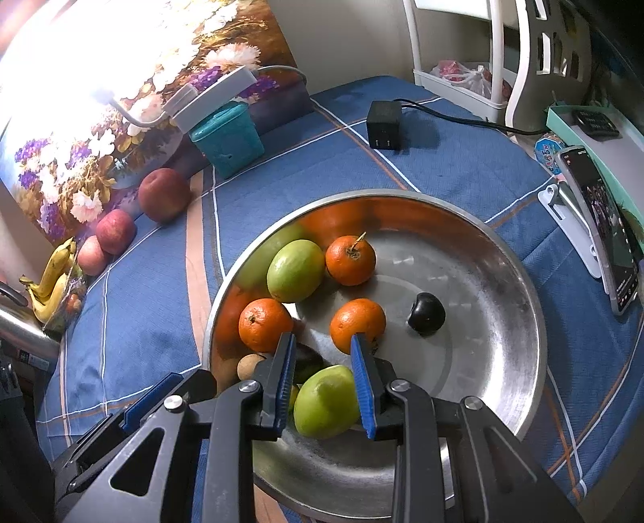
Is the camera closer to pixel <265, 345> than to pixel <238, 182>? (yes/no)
yes
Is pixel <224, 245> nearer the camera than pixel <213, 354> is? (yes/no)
no
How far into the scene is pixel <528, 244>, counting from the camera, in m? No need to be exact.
0.16
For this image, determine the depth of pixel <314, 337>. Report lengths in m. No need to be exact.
0.18
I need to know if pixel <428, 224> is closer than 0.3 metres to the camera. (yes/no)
yes
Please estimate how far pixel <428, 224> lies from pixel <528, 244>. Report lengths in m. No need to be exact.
0.10
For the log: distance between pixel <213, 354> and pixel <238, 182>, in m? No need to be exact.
0.22
